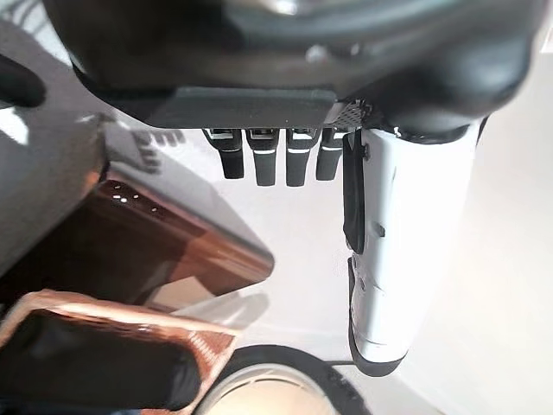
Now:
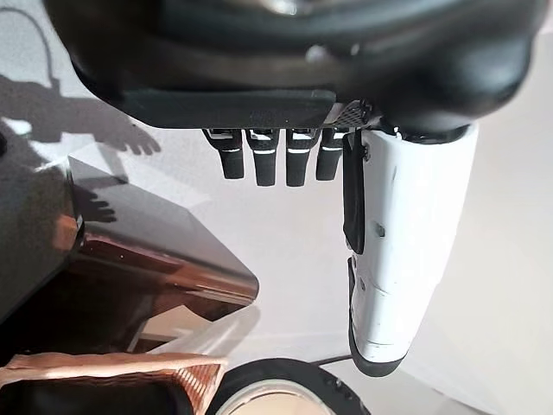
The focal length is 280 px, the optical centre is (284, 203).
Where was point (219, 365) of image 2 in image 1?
[232, 336]
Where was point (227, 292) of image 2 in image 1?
[244, 265]
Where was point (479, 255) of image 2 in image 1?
[501, 271]
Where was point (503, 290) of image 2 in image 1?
[522, 310]
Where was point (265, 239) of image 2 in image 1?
[282, 227]
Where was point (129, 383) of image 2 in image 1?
[145, 339]
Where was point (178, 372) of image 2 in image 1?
[191, 337]
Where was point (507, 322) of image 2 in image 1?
[523, 344]
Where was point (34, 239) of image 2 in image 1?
[62, 191]
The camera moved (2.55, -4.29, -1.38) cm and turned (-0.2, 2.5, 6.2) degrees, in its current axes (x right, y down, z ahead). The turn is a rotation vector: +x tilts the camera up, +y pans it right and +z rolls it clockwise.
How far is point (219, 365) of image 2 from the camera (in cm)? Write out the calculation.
In image 1: (232, 336)
Lens distortion: small
Without the rotation = (232, 336) rotated by (0.2, -2.5, -6.2) degrees = (234, 341)
Disparity in y = 341 - 365 = -24 px
Pixels from centre = 341 - 203 = 138 px
Depth = (focal length * move down - pixels from centre * move ahead) / disparity = (280 * (-4.29) - 138 * (-1.38)) / (-24) = (-1201.2 - (-190.44)) / (-24) = -1010.76 / (-24) = 42.1 cm
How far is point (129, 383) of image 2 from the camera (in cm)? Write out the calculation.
In image 1: (145, 339)
Lens distortion: small
Without the rotation = (145, 339) rotated by (0.2, -2.5, -6.2) degrees = (146, 356)
Disparity in y = 356 - 383 = -27 px
Pixels from centre = 356 - 203 = 153 px
Depth = (focal length * move down - pixels from centre * move ahead) / disparity = (280 * (-4.29) - 153 * (-1.38)) / (-27) = (-1201.2 - (-211.14)) / (-27) = -990.06 / (-27) = 36.7 cm
